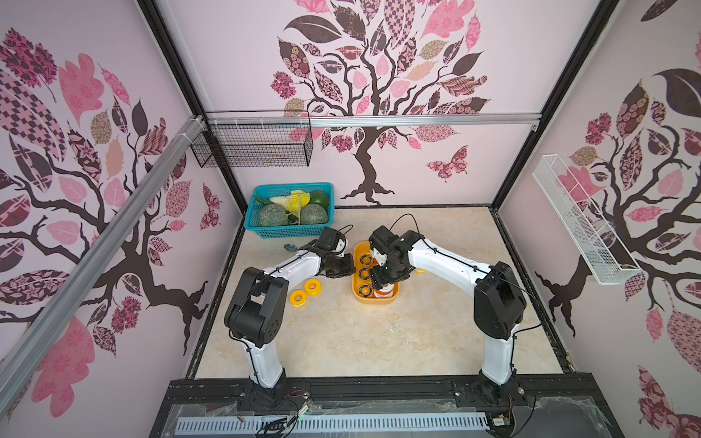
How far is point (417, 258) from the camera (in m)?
0.62
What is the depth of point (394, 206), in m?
1.27
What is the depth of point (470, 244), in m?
1.11
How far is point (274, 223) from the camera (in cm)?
104.5
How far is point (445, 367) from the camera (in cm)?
80.0
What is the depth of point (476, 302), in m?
0.51
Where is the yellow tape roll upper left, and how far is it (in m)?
(313, 287), 0.959 m
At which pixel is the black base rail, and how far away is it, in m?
(231, 405), 0.734 m
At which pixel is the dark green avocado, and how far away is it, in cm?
(320, 197), 115.8 cm
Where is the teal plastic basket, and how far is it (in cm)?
(254, 226), 108.7 cm
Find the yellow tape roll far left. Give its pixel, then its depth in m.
(298, 299), 0.933 m
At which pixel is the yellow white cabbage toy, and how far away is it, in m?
(292, 203), 1.131 m
